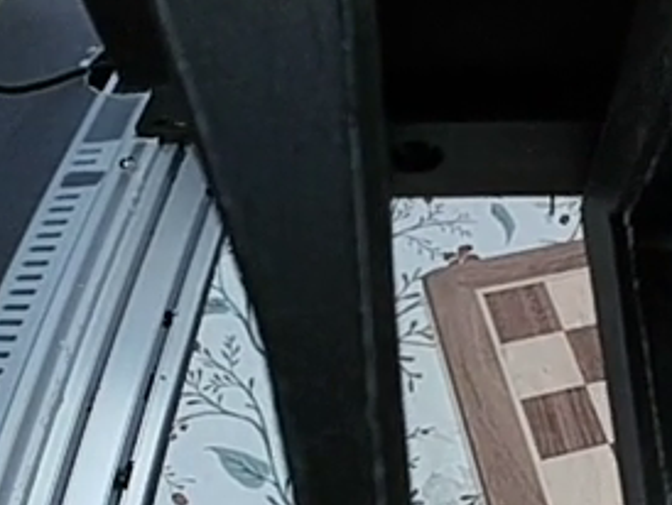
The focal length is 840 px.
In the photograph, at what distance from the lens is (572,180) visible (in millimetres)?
117

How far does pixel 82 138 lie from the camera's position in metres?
0.554

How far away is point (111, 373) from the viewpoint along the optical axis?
16.27 inches

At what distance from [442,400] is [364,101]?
1.080ft

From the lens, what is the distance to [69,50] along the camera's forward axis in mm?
641

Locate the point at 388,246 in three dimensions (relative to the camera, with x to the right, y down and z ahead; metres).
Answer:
(0.004, 0.000, 0.064)

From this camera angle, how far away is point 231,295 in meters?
0.441

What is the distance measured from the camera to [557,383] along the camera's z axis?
0.349 meters

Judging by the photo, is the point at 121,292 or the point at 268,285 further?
the point at 121,292

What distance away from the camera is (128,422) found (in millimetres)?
391

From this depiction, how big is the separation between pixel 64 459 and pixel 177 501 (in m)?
0.064

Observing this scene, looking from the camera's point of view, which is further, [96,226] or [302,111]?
[96,226]

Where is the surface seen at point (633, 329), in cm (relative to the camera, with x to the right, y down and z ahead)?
(3.6, 0.9, 9.7)

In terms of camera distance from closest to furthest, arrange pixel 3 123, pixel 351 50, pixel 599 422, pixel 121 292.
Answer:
pixel 351 50
pixel 599 422
pixel 121 292
pixel 3 123

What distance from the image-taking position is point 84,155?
0.541 m

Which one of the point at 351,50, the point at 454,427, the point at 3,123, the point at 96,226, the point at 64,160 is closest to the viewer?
the point at 351,50

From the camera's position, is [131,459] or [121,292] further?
[121,292]

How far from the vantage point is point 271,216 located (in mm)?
62

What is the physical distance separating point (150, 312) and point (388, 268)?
0.390m

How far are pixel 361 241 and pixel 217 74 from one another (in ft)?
0.055

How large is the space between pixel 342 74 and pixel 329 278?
0.050 ft

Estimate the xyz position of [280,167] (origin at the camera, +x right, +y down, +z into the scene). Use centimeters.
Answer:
(-0.4, -0.6, 6.2)
